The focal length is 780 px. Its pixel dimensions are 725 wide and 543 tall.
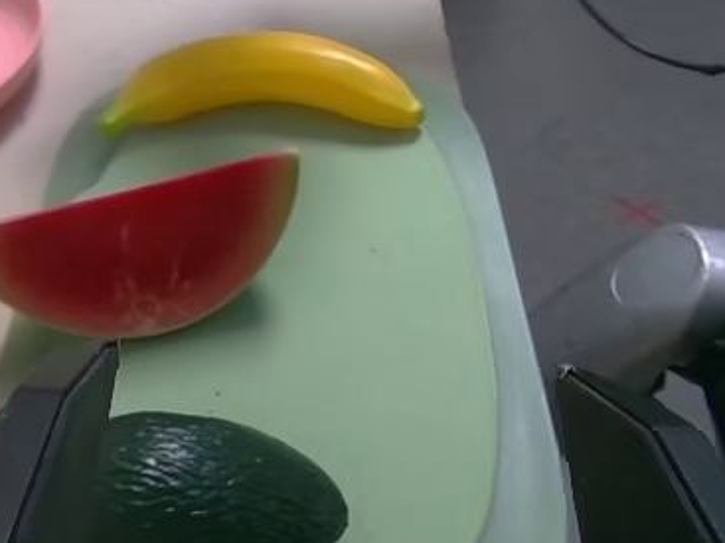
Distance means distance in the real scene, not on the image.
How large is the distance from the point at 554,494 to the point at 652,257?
0.255m

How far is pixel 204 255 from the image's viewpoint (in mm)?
280

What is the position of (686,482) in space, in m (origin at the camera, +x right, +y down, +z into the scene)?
(0.037, 0.025, 0.093)

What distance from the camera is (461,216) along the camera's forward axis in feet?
1.157

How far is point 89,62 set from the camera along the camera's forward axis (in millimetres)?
442

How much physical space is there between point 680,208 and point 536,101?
0.405 metres

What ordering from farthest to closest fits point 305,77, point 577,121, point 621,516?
point 577,121, point 305,77, point 621,516

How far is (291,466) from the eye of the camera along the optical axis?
0.222m

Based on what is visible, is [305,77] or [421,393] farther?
[305,77]

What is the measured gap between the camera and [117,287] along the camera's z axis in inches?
10.81

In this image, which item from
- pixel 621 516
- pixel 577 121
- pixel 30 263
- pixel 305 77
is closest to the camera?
pixel 621 516

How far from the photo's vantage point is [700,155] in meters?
1.653

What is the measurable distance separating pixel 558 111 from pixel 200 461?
1664 millimetres

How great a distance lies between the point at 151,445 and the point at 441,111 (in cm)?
25.1

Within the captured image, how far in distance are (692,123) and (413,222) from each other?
1536mm

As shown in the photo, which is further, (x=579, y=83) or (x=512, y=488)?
(x=579, y=83)

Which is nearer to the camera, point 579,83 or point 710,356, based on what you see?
point 710,356

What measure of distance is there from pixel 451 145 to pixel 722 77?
1.635 meters

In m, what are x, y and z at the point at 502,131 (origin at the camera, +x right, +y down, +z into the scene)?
(0.290, -0.292, 1.725)

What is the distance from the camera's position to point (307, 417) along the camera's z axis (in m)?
0.284

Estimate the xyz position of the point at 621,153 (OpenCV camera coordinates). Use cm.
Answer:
(51.3, -23.4, 166.2)

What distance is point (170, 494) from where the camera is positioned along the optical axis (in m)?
0.200

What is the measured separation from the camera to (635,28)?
194.8 centimetres
